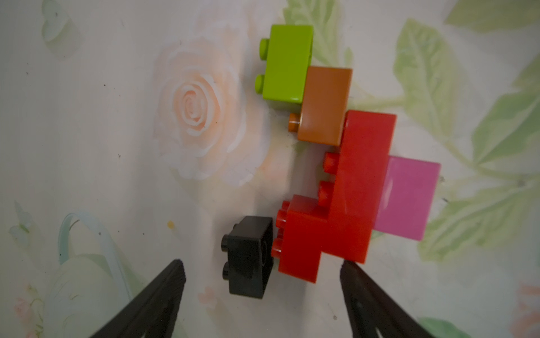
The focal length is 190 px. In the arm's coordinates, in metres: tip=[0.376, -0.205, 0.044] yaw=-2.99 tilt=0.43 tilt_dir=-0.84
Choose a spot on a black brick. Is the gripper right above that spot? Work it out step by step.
Black brick: at (251, 257)
Spot straight below the gripper: (269, 256)
Gap right in the image: about -0.010 m
Gap up in the image: about 0.000 m
Image right, in the arm's axes = (cos(yaw), sin(yaw)) = (cos(-2.99), sin(-2.99)) = (-0.989, -0.151)
Image up, in the arm's axes = (-sin(yaw), cos(yaw)) = (0.151, -0.989)
Move = gap right * image right + gap up * image up = -0.010 * (-0.989, -0.151) + 0.000 * (0.151, -0.989) = (0.010, 0.002) m
Target = tip + move = (0.376, -0.205) + (0.010, 0.002) = (0.386, -0.203) m
Distance to move = sqrt(0.010^2 + 0.002^2) = 0.010 m
Lined up (within 0.02 m)? 0.010 < 0.02, so yes
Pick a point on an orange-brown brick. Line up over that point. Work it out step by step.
Orange-brown brick: at (324, 104)
Spot straight below the gripper: (269, 256)
Gap right in the image: about 0.027 m
Gap up in the image: about 0.076 m
Image right, in the arm's axes = (cos(yaw), sin(yaw)) = (cos(-2.99), sin(-2.99)) = (-0.989, -0.151)
Image up, in the arm's axes = (-sin(yaw), cos(yaw)) = (0.151, -0.989)
Move = gap right * image right + gap up * image up = 0.027 * (-0.989, -0.151) + 0.076 * (0.151, -0.989) = (-0.015, -0.079) m
Target = tip + move = (0.376, -0.205) + (-0.015, -0.079) = (0.361, -0.284) m
Distance to move = sqrt((-0.015)^2 + (-0.079)^2) = 0.080 m
Lined up already (within 0.02 m)? 0.080 >= 0.02, so no
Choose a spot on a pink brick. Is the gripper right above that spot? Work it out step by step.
Pink brick: at (409, 199)
Spot straight below the gripper: (269, 256)
Gap right in the image: about 0.064 m
Gap up in the image: about 0.036 m
Image right, in the arm's axes = (cos(yaw), sin(yaw)) = (cos(-2.99), sin(-2.99)) = (-0.989, -0.151)
Image up, in the arm's axes = (-sin(yaw), cos(yaw)) = (0.151, -0.989)
Move = gap right * image right + gap up * image up = 0.064 * (-0.989, -0.151) + 0.036 * (0.151, -0.989) = (-0.058, -0.045) m
Target = tip + move = (0.376, -0.205) + (-0.058, -0.045) = (0.318, -0.250) m
Distance to move = sqrt((-0.058)^2 + (-0.045)^2) = 0.073 m
Lined up (within 0.02 m)? 0.073 >= 0.02, so no
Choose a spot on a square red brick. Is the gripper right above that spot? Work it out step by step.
Square red brick: at (301, 248)
Spot straight below the gripper: (269, 256)
Gap right in the image: about 0.017 m
Gap up in the image: about 0.007 m
Image right, in the arm's axes = (cos(yaw), sin(yaw)) = (cos(-2.99), sin(-2.99)) = (-0.989, -0.151)
Image up, in the arm's axes = (-sin(yaw), cos(yaw)) = (0.151, -0.989)
Move = gap right * image right + gap up * image up = 0.017 * (-0.989, -0.151) + 0.007 * (0.151, -0.989) = (-0.016, -0.009) m
Target = tip + move = (0.376, -0.205) + (-0.016, -0.009) = (0.360, -0.214) m
Distance to move = sqrt((-0.016)^2 + (-0.009)^2) = 0.018 m
Lined up (within 0.02 m)? 0.018 < 0.02, so yes
